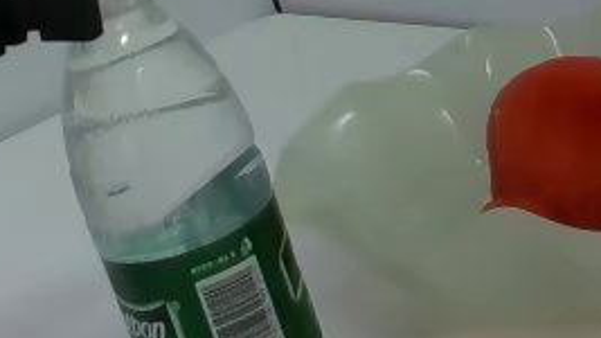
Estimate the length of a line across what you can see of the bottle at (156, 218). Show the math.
Real size ~ 5.8 cm
Edge pixels: (96, 241), (269, 178)
Size in the image = sqrt((269 - 96)**2 + (241 - 178)**2) = 184 px
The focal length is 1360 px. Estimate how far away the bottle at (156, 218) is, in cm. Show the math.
Distance = focal length * real size / size in the image = 1360 * 5.8 / 184 = 42.9 cm
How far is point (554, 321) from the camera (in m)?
0.484
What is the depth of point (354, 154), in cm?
59.5
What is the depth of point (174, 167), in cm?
41.5
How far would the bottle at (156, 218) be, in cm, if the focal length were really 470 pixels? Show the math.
Distance = focal length * real size / size in the image = 470 * 5.8 / 184 = 14.8 cm
